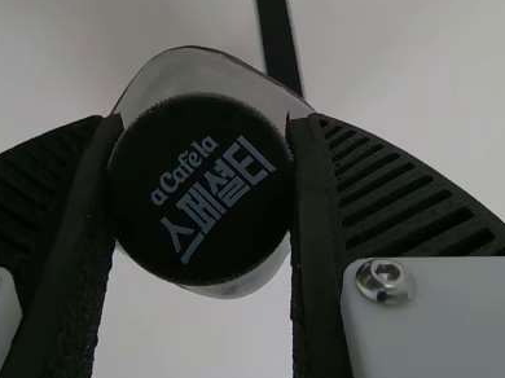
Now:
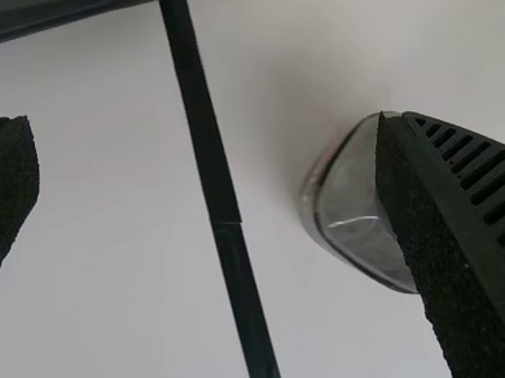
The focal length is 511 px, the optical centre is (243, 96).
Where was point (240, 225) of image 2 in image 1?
hidden
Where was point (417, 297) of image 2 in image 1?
hidden
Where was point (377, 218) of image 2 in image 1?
hidden
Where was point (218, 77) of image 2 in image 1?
out of view
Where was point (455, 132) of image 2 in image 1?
on the gripper
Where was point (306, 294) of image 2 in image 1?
hidden
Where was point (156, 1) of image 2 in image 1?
out of view
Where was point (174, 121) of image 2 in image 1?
[239, 5]
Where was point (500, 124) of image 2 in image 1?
out of view
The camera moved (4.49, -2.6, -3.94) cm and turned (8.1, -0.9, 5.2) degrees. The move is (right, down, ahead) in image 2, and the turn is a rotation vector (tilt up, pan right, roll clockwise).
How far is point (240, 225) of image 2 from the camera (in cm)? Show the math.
In image 1: hidden, so can't triangulate
Depth ≈ 32.1 cm
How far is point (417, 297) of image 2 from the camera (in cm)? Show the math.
In image 1: hidden, so can't triangulate
Depth ≈ 31.3 cm
